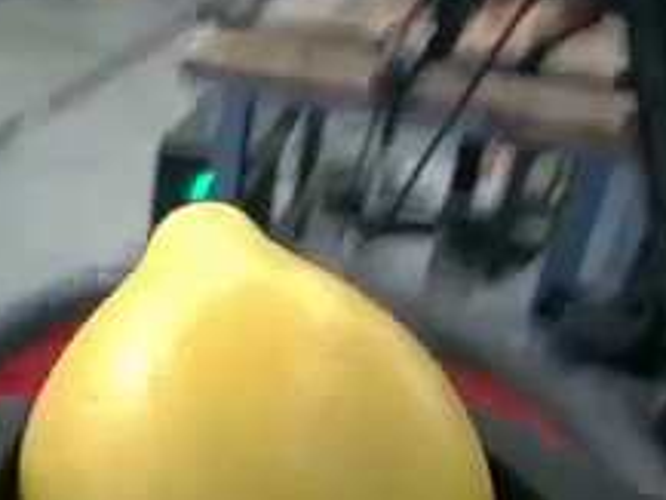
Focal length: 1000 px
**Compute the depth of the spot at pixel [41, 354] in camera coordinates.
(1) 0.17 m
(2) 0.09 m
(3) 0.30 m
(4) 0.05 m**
(3) 0.30 m

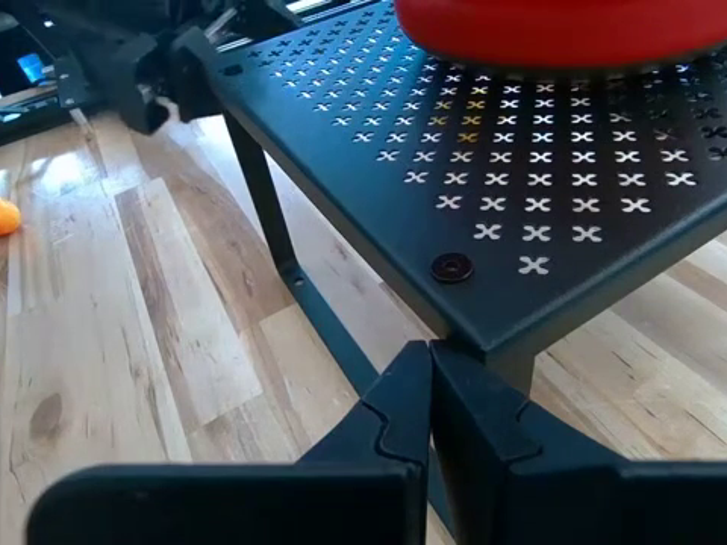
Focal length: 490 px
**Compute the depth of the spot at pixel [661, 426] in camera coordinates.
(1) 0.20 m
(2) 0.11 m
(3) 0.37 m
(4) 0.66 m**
(1) 0.20 m

